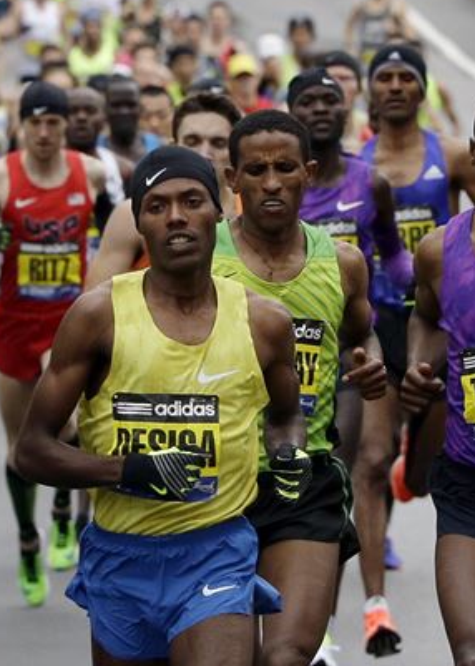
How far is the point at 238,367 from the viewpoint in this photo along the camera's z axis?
8.05 meters

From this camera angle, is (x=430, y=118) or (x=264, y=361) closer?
(x=264, y=361)

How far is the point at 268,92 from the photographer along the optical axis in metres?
25.0

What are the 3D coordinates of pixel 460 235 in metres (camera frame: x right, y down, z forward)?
(0.60, -0.26, 8.88)

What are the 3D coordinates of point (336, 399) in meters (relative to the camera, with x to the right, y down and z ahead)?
(0.31, 0.21, 10.46)

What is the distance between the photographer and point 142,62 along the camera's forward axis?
23.0m

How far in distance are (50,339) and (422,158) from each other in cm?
219

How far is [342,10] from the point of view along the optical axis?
38711mm

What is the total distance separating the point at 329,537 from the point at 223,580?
4.53 feet

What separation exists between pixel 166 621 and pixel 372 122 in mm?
5882

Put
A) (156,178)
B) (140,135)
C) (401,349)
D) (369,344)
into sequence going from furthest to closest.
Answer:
(140,135), (401,349), (369,344), (156,178)

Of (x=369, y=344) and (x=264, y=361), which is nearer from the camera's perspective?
(x=264, y=361)

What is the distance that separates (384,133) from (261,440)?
4601mm

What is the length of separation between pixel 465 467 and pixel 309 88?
133 inches

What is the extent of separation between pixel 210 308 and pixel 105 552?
2.14ft

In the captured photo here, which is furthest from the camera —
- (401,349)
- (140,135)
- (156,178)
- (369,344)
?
(140,135)

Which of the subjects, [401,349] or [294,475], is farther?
[401,349]

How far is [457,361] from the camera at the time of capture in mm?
8764

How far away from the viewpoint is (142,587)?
794cm

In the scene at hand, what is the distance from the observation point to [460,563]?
8.60 m

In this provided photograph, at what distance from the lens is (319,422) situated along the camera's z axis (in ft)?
31.8

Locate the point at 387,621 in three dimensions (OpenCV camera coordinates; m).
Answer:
(0.56, 1.08, 12.34)

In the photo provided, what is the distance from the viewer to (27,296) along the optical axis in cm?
1468
